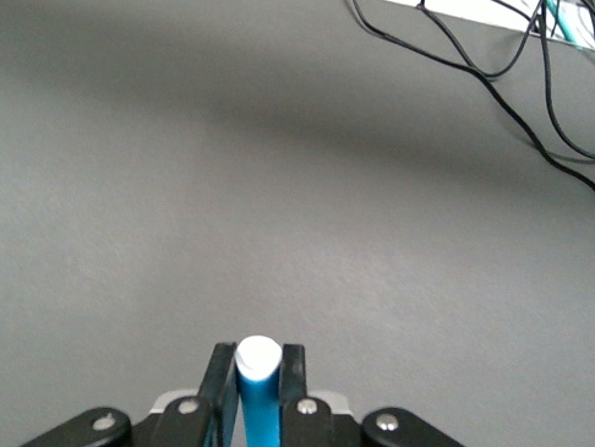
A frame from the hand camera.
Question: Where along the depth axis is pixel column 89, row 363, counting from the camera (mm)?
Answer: 333 millimetres

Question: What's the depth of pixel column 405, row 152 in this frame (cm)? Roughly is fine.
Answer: 43 centimetres

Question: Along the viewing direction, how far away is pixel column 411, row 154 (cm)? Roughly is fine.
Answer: 43 centimetres

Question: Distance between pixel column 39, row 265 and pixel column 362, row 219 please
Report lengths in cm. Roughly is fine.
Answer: 26 centimetres

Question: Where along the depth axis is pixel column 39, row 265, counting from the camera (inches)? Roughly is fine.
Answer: 14 inches

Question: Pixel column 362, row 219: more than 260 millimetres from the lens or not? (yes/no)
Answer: Yes

